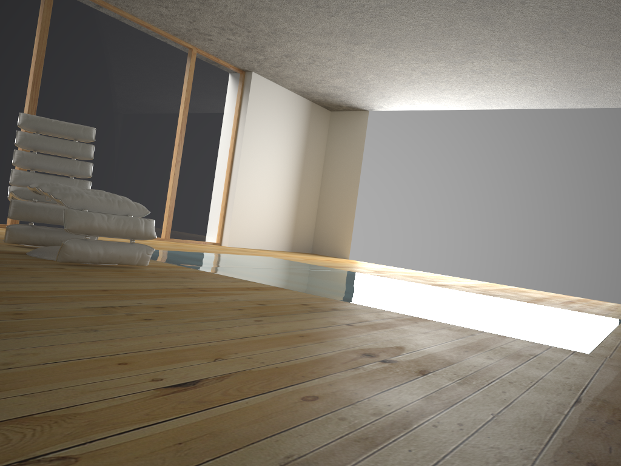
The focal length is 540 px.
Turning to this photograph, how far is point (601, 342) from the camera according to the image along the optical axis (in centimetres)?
275

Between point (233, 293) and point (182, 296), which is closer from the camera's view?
point (182, 296)

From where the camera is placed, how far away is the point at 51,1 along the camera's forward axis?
516 cm

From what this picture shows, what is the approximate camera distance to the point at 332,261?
7.39 m

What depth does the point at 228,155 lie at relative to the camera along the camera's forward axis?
7.44 m

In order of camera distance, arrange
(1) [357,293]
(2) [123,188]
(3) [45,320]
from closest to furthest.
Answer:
1. (3) [45,320]
2. (1) [357,293]
3. (2) [123,188]

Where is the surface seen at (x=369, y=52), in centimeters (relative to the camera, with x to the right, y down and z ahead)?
(67, -185, 606)

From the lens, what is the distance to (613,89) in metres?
6.16

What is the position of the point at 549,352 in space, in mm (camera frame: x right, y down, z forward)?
(986, 558, 2215)

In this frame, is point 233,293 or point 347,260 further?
point 347,260

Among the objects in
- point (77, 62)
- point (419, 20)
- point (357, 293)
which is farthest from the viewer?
point (77, 62)

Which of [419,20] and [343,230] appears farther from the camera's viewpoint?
[343,230]

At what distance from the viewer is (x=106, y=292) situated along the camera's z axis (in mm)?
2185

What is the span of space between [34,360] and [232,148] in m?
6.46

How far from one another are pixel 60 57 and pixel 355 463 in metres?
5.50

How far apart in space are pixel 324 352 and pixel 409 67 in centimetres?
535

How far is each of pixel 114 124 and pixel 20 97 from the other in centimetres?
103

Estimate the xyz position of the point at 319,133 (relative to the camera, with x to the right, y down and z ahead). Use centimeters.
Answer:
(15, -140, 898)

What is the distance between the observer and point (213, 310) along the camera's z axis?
2.11 metres

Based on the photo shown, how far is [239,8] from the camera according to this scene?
5.32 m

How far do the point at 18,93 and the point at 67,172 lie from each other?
4.56 feet

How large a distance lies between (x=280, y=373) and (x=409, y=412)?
0.34 meters

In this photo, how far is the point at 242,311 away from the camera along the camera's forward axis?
7.12ft
